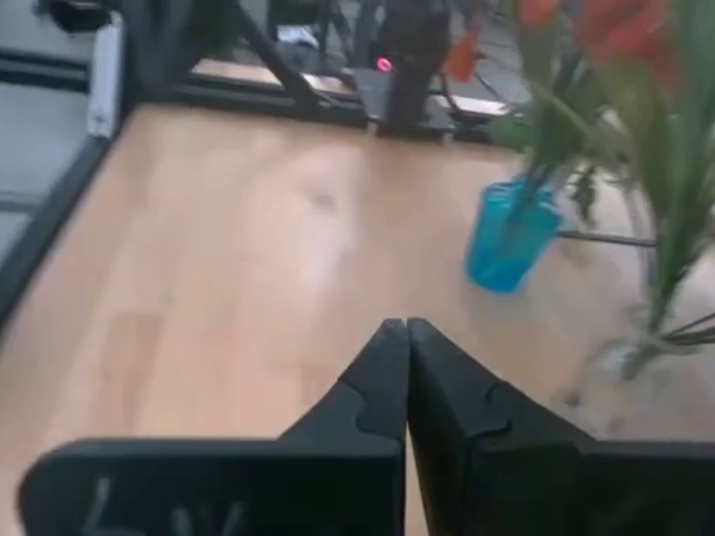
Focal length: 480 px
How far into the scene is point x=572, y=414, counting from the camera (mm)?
342mm
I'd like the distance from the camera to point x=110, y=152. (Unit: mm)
496mm
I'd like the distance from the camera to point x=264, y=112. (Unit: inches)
24.6in
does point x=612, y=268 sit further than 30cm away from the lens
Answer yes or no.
Yes
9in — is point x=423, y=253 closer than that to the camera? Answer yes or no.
No
